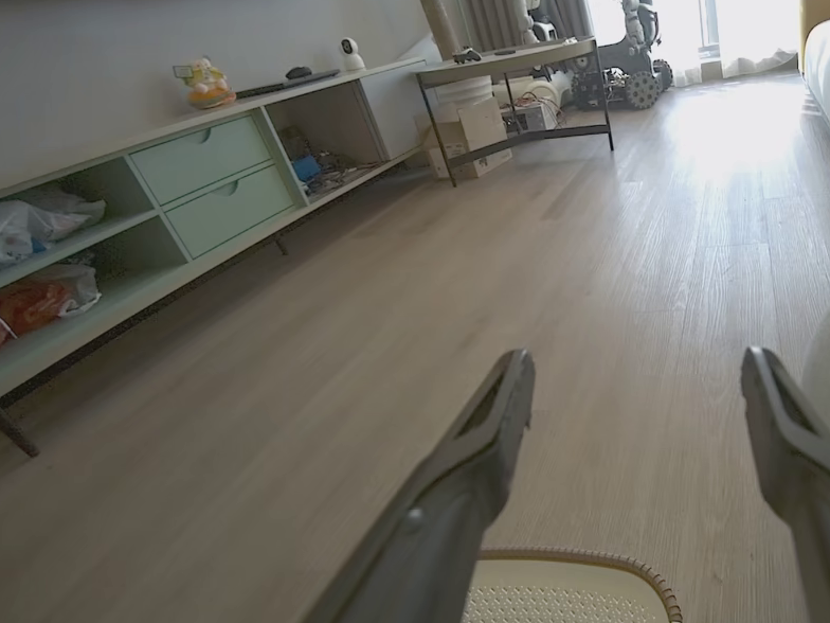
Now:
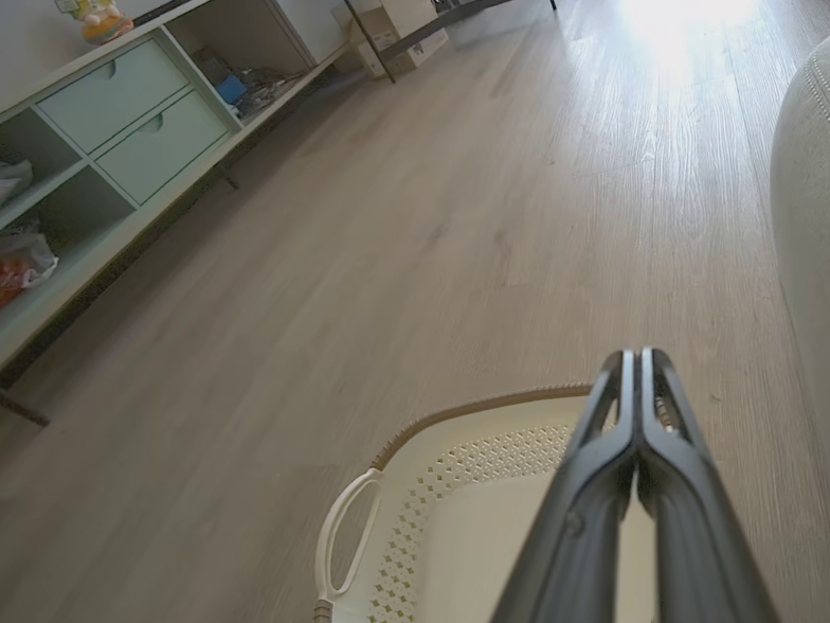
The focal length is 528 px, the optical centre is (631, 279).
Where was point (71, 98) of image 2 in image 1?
[162, 154]
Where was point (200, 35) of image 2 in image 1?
[292, 117]
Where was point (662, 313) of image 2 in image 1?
[674, 470]
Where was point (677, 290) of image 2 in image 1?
[691, 457]
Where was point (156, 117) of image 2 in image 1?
[232, 182]
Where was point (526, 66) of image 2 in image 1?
[577, 195]
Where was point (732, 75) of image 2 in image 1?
[768, 244]
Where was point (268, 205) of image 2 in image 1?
[309, 279]
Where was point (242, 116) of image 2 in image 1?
[310, 193]
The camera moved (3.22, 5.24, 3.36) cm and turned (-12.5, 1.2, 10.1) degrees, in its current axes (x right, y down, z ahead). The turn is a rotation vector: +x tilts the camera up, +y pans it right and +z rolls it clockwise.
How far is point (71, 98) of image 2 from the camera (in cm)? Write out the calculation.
Match in image 1: (162, 154)
Lens distortion: too large to triangulate
Depth by eye ≈ 121.1 cm
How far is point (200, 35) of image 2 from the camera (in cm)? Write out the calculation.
Match in image 1: (292, 117)
Lens distortion: too large to triangulate
Depth by eye ≈ 192.9 cm
